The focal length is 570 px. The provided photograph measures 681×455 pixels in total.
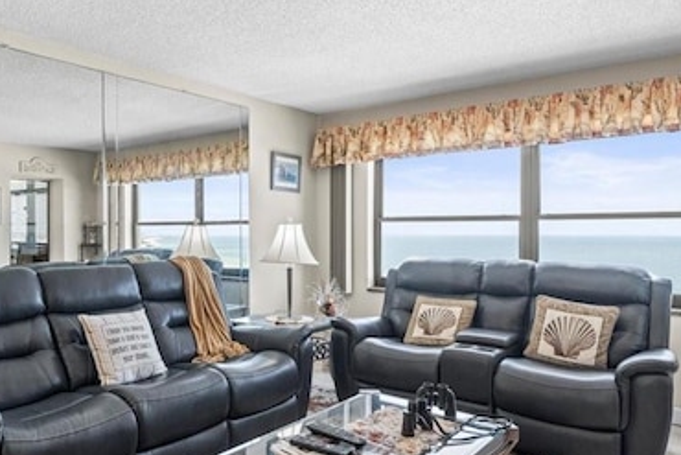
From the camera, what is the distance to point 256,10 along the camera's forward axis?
2913mm

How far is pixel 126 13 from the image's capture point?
284 cm

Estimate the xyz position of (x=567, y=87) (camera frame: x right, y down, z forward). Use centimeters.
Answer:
(154, -96, 432)

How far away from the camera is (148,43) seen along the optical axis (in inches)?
129

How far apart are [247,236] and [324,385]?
136cm

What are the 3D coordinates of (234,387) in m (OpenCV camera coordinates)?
(-0.55, 0.83, 2.86)

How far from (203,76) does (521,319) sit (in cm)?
270

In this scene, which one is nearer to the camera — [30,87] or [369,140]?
[30,87]

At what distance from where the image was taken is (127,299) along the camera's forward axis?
306 cm

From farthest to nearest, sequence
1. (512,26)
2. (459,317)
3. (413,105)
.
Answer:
1. (413,105)
2. (459,317)
3. (512,26)

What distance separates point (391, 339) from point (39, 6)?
295cm

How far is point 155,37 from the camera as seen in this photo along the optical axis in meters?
3.20

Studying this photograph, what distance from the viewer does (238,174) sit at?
14.8 ft

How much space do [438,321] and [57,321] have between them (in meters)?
2.44

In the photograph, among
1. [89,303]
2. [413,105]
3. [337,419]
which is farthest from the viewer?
[413,105]

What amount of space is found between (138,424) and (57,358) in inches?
24.3

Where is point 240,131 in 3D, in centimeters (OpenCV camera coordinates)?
(-82, -77, 456)

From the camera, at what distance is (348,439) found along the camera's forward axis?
186 centimetres

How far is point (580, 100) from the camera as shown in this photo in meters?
4.20

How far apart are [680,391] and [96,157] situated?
400 centimetres

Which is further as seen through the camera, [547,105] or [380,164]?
[380,164]

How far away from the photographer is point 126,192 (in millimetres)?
3614

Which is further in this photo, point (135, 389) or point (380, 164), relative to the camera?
point (380, 164)
